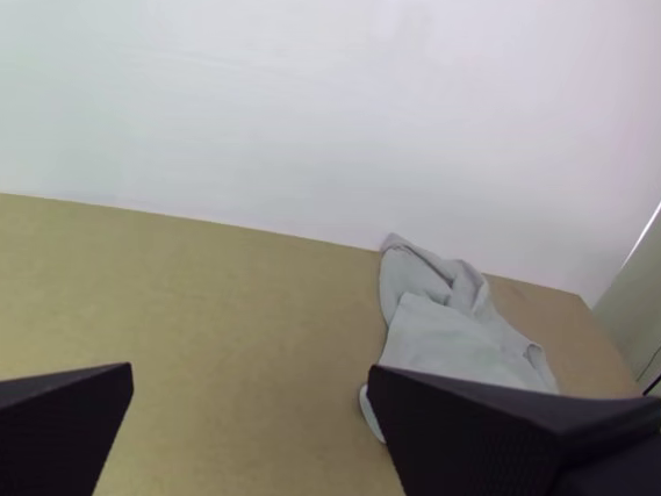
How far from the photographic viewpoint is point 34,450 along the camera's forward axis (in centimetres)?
4.7

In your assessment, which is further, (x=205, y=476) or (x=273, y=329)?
(x=273, y=329)

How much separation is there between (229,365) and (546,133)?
60.5 centimetres

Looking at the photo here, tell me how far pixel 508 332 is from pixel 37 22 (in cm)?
75.1

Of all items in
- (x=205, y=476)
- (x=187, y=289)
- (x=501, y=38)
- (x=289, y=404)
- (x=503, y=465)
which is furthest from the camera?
(x=501, y=38)

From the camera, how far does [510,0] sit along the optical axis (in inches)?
17.13

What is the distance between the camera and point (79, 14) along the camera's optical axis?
0.319m

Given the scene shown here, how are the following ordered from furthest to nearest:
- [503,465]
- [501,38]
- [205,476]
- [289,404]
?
[501,38]
[289,404]
[205,476]
[503,465]

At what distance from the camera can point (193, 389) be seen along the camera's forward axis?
31.1 cm

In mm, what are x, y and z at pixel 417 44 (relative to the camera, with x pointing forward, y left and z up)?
(455, -120, 255)

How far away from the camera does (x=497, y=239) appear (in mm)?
703

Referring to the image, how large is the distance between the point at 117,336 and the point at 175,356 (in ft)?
0.187

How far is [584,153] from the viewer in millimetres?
645

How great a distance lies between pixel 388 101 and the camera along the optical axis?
19.54 inches

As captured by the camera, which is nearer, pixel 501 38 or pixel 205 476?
pixel 205 476

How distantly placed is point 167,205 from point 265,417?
0.313m

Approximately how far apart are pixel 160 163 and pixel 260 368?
0.283 m

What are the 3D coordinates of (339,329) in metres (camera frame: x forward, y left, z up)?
(0.446, -0.012, -0.091)

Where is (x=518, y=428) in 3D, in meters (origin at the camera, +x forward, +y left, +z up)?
(0.054, -0.031, -0.027)

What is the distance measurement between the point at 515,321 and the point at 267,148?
0.480 m

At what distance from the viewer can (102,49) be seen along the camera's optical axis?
0.354 metres

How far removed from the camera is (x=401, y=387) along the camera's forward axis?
92 mm

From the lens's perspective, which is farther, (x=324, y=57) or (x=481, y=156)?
(x=481, y=156)
